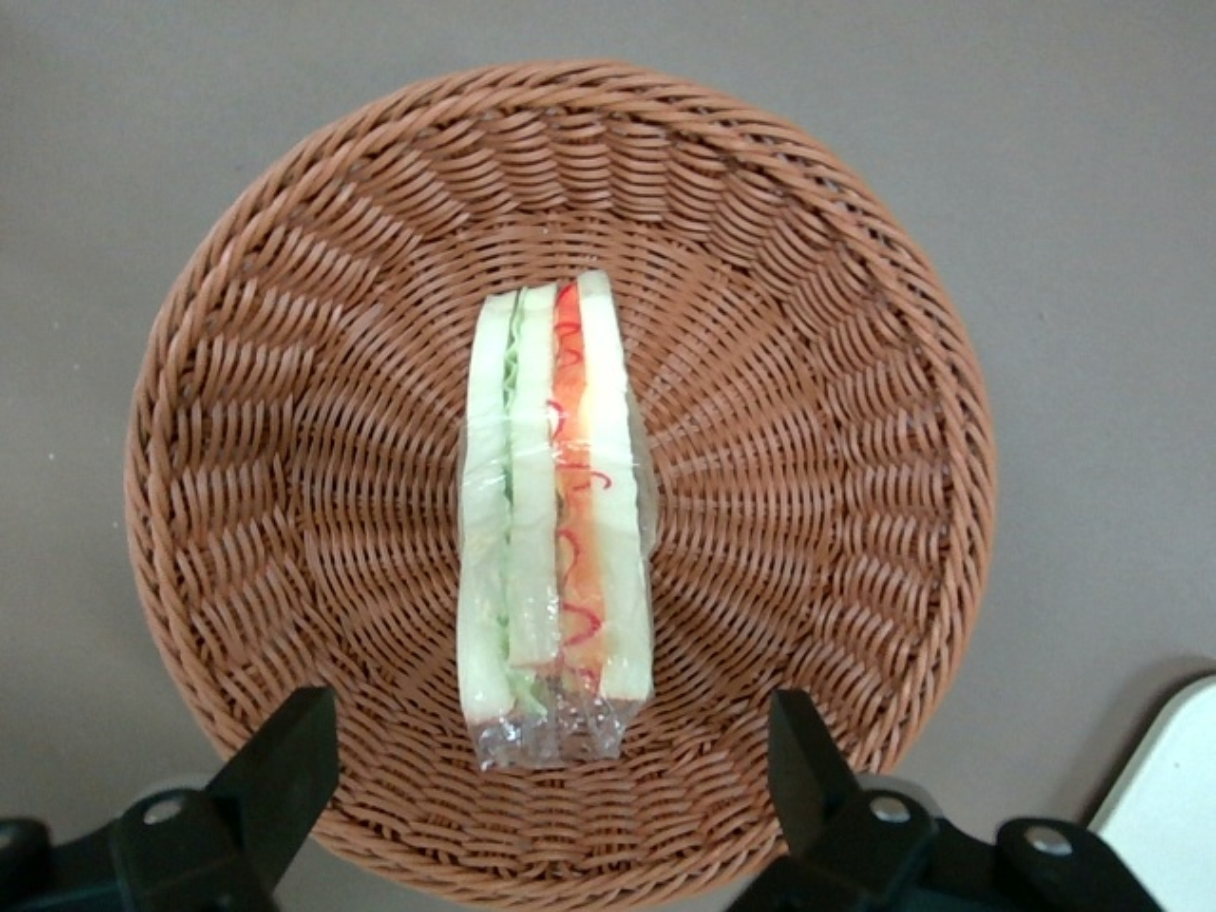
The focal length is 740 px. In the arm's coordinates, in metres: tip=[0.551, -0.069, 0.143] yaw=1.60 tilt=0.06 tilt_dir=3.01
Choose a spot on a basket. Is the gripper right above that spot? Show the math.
Basket: pixel (798, 285)
Going straight down, the gripper lands at: (562, 675)
Gap right in the image ≈ 0.082 m
Gap up in the image ≈ 0.105 m
Image right, in the arm's axes = (cos(yaw), sin(yaw)) = (cos(1.60), sin(1.60)) = (-0.029, 1.000)
Image up, in the arm's axes = (-sin(yaw), cos(yaw)) = (-1.000, -0.029)
Move = gap right × image right + gap up × image up = 0.082 × (-0.029, 1.000) + 0.105 × (-1.000, -0.029) = (-0.107, 0.079) m
New position = tip + move = (0.551, -0.069) + (-0.107, 0.079) = (0.444, 0.010) m
Length of the move = √((-0.107)² + 0.079²) = 0.133 m
Lined up (within 0.02 m)? 0.133 ≥ 0.02, so no
